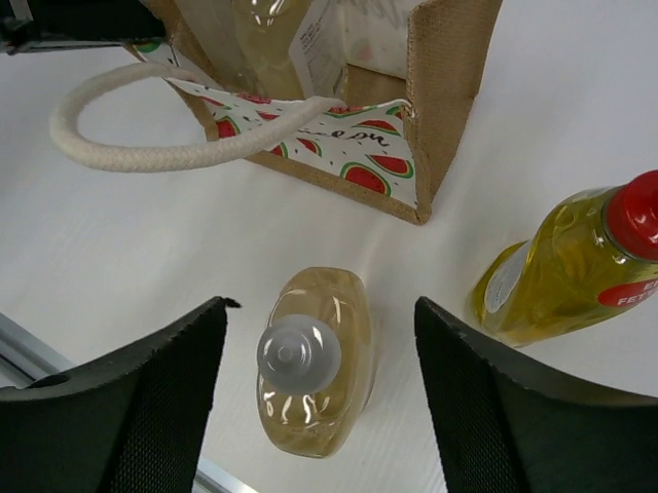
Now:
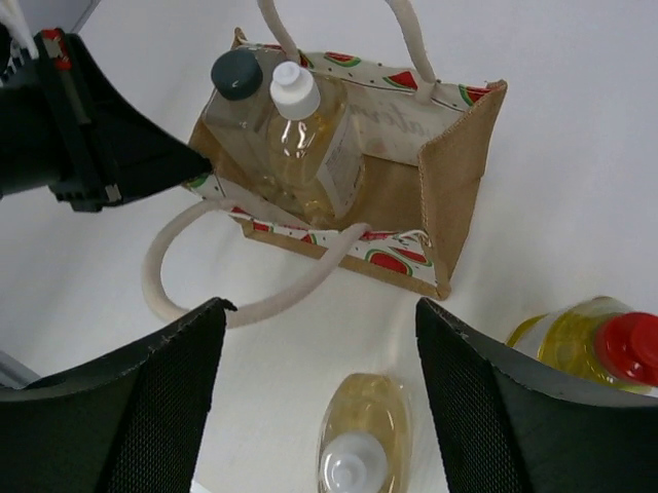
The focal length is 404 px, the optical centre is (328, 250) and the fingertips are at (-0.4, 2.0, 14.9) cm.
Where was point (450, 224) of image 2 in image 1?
[437, 137]
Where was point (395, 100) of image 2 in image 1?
out of view
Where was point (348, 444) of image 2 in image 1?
[296, 322]
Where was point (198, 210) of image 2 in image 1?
[142, 69]
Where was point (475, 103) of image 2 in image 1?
out of view
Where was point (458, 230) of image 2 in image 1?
[444, 147]
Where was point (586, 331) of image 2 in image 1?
[595, 206]
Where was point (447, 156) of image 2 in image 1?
[442, 36]
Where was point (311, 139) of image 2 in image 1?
[285, 4]
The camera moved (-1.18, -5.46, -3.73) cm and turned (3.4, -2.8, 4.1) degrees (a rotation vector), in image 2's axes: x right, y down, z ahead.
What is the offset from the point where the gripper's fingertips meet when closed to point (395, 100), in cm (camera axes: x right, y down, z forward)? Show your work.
Same point in image 1: out of view, so can't triangulate
Depth ≈ 31.3 cm
Right of the camera = (x − centre x) × depth / focal length = (395 − 328) × 31.3 / 404 = 5.2 cm
Down from the camera = (y − centre y) × depth / focal length = (100 − 250) × 31.3 / 404 = -11.6 cm
From the fingertips = (right, down, depth) − fingertips = (5.2, -11.6, 31.3) − (-0.4, 2.0, 14.9) = (5.6, -13.6, 16.4) cm
If I closed now, would that point be between the fingertips? no
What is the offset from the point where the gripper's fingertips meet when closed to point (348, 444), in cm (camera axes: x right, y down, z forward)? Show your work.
Same point in image 1: (296, 322)
Lens distortion: small
Without the rotation = (296, 322) rotated by (-3.4, 2.8, -4.1) degrees = (322, 348)
Parallax in y = 348 − 444 = -96 px
Pixels from centre = 348 − 250 = 98 px
Depth = (focal length × move down − pixels from centre × move ahead) / parallax = (404 × (-5.46) − 98 × (-3.73)) / (-96) = (-2205.84 − (-365.54)) / (-96) = -1840.3 / (-96) = 19.2 cm
Right of the camera = (x − centre x) × depth / focal length = (348 − 328) × 19.2 / 404 = 1.0 cm
Down from the camera = (y − centre y) × depth / focal length = (444 − 250) × 19.2 / 404 = 9.2 cm
From the fingertips = (right, down, depth) − fingertips = (1.0, 9.2, 19.2) − (-0.4, 2.0, 14.9) = (1.4, 7.2, 4.3) cm
If I closed now, would that point be between the fingertips? no
